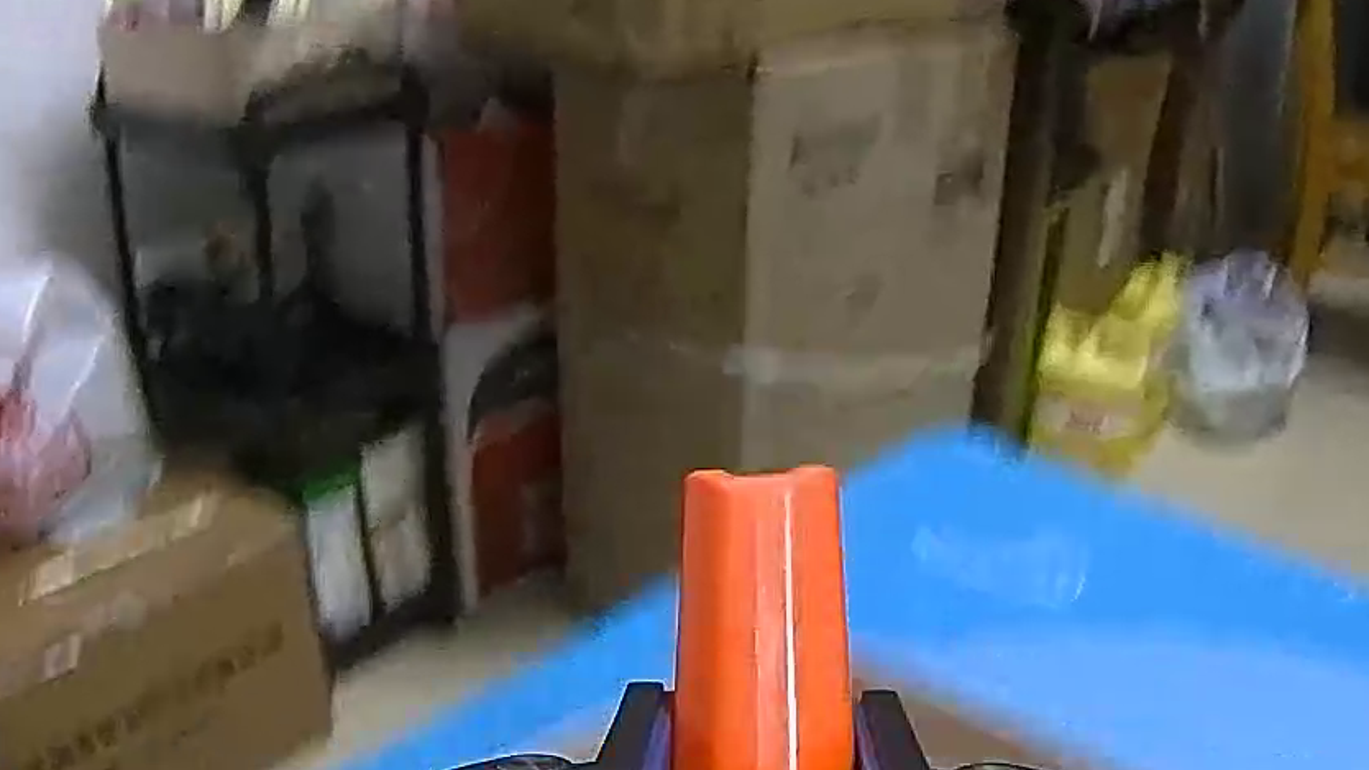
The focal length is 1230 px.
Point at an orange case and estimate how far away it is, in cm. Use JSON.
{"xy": [759, 652], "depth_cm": 12.4}
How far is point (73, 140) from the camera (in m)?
1.091
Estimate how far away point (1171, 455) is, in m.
1.693
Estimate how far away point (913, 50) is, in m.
1.057
